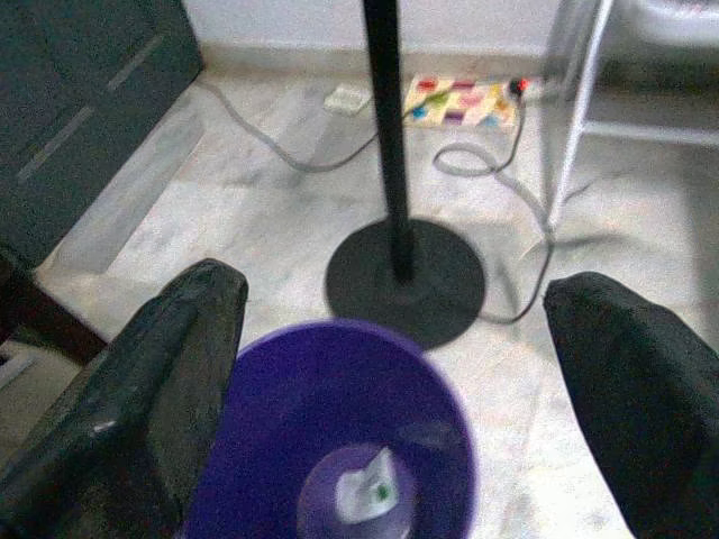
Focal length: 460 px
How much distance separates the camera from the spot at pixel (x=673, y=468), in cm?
Roughly 6.3 cm.

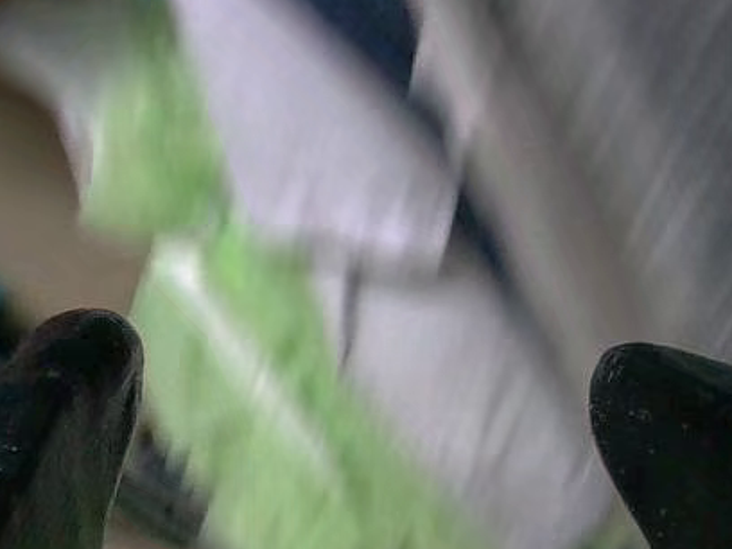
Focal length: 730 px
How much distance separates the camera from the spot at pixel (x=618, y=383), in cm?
Roughly 9.7 cm.

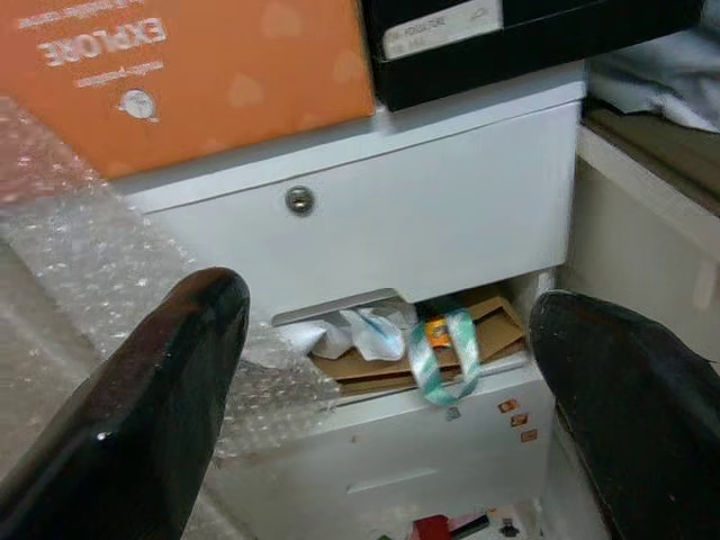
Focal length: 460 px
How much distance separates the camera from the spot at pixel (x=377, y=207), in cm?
Roughly 33.8 cm.

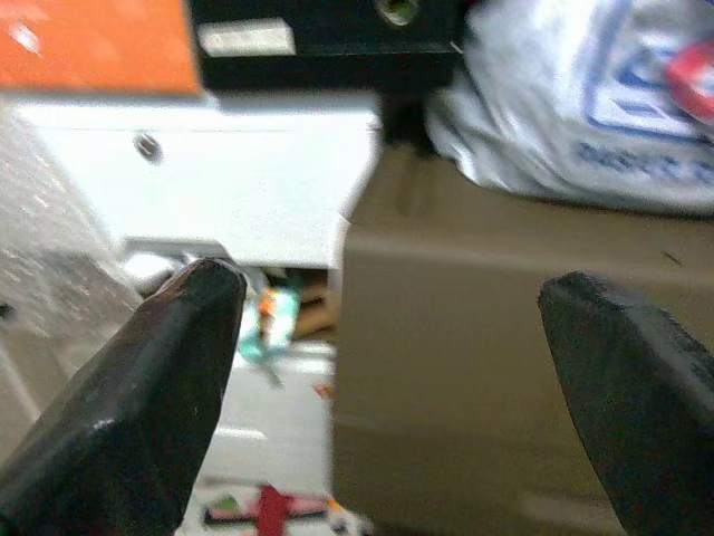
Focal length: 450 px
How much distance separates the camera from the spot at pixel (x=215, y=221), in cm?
Roughly 46.3 cm.

